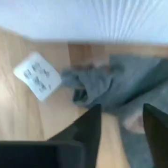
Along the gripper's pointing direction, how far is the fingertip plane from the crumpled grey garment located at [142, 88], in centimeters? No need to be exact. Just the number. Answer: 7
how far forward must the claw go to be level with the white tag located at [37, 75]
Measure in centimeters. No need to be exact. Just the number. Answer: 7
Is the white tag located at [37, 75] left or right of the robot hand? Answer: left
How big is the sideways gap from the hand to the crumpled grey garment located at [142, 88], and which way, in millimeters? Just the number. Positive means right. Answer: 30
